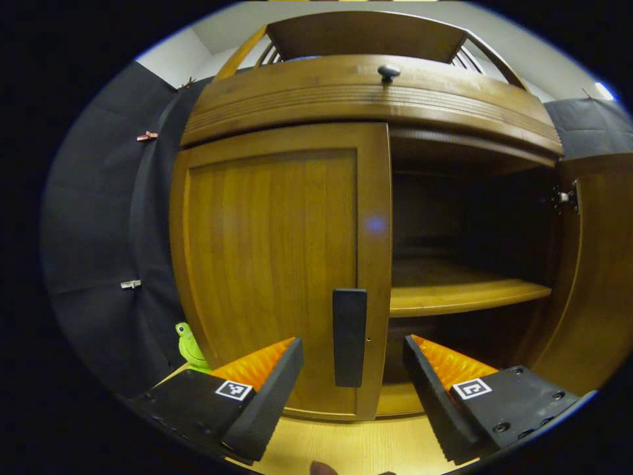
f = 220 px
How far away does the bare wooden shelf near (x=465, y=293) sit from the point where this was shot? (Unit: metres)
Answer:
approximately 0.218 m
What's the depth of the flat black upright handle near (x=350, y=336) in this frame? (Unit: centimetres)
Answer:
approximately 16.9 cm
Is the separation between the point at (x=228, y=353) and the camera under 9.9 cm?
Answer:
no
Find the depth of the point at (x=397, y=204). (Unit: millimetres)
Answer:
approximately 516 mm
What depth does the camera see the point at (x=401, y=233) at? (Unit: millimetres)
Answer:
approximately 522 mm
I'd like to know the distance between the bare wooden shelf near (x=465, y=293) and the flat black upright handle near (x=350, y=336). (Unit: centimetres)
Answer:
approximately 17.4 cm
